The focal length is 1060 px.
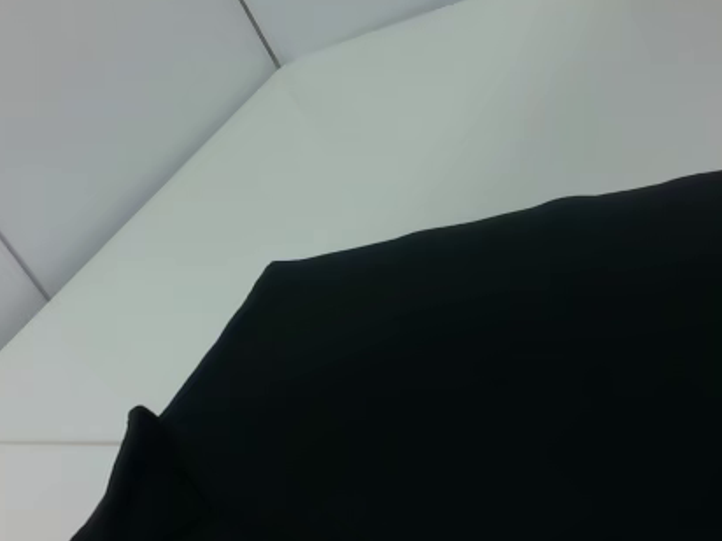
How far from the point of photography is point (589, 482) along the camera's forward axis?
1.378 feet

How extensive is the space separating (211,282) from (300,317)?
0.463 feet

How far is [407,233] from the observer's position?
26.92 inches

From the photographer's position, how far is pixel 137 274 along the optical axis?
0.864 meters

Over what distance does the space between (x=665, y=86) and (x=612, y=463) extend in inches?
13.14

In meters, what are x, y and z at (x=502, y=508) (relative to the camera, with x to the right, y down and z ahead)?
(0.056, 0.095, 0.431)

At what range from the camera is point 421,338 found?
56.6 cm

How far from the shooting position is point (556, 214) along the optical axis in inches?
23.92

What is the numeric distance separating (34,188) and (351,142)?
0.968ft

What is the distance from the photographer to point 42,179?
0.945m

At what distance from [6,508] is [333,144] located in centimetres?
40.4

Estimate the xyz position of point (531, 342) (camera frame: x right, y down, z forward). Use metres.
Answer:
(0.082, 0.034, 0.515)

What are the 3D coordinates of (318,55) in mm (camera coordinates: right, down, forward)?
(-47, -235, 1151)

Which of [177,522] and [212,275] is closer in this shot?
[177,522]

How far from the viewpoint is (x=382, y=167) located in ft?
2.615

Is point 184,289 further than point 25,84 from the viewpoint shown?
No

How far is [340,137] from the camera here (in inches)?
35.24

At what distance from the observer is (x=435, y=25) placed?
40.71 inches

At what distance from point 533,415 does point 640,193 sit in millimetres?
171

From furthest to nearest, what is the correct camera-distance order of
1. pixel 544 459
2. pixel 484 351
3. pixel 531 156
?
pixel 531 156
pixel 484 351
pixel 544 459

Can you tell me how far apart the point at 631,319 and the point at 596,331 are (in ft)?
0.054

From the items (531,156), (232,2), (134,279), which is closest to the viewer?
(531,156)
